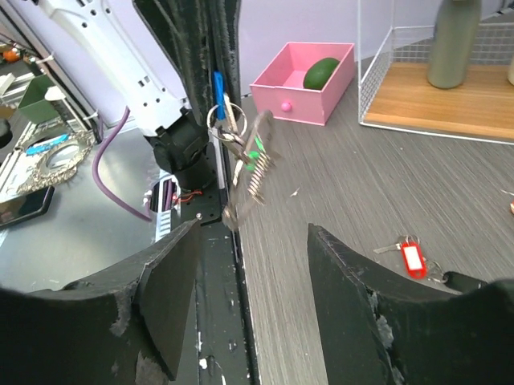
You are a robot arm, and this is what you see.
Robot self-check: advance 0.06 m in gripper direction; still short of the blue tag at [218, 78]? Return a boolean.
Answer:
False
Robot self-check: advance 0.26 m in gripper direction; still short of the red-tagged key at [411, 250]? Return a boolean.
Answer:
False
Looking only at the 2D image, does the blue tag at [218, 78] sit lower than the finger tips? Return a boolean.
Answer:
False.
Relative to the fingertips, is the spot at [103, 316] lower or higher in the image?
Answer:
In the image, the spot at [103, 316] appears lower than the fingertips.
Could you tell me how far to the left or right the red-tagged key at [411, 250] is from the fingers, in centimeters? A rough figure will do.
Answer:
19 cm right, roughly.
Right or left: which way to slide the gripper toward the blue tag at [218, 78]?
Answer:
It's left for the blue tag at [218, 78].
